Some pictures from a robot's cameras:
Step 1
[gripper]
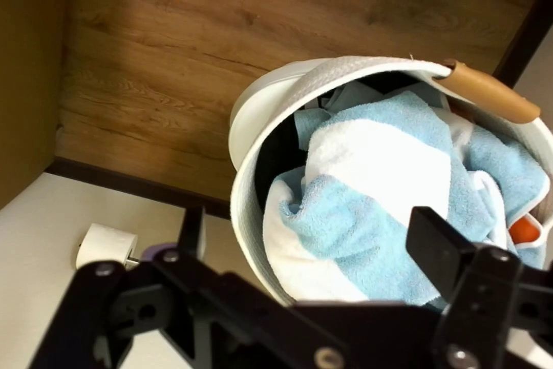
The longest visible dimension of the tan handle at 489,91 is 110 mm.
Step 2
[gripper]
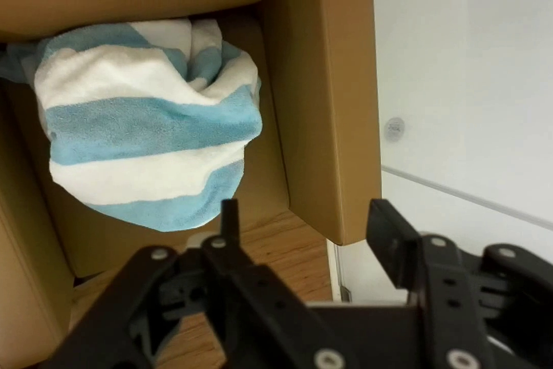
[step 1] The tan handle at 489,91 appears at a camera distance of 409 mm.
